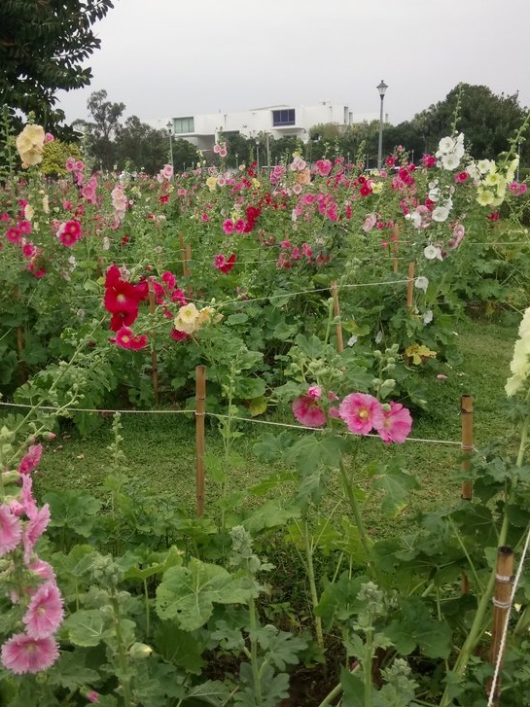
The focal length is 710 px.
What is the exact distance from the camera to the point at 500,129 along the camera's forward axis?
2932 centimetres

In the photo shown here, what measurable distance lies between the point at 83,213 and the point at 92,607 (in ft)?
15.7

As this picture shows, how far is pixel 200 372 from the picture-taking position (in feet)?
9.52

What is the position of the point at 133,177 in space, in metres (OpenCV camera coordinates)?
(-1.70, -2.28, 9.13)

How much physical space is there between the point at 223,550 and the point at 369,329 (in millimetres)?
2914

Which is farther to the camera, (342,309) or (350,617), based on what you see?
(342,309)

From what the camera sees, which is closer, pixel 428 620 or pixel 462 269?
pixel 428 620

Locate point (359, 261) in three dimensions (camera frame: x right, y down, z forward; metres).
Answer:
(0.33, -0.33, 2.56)

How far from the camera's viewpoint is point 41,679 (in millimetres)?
1392

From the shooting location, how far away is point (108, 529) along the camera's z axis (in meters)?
2.38

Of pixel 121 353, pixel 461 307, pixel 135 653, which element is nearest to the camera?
pixel 135 653

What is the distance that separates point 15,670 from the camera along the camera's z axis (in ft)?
4.40

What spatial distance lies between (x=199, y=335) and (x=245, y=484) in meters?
1.24

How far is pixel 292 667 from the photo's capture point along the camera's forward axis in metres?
2.13

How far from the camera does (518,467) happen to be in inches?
66.4

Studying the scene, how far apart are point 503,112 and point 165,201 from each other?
2645cm

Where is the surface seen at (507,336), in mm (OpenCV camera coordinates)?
(2212, -150, 6632)

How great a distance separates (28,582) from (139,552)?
2.96 feet

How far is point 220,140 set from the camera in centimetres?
892

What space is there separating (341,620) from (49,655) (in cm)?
113

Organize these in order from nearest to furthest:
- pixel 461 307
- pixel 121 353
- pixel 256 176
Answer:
1. pixel 121 353
2. pixel 461 307
3. pixel 256 176

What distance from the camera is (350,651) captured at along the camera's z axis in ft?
4.67
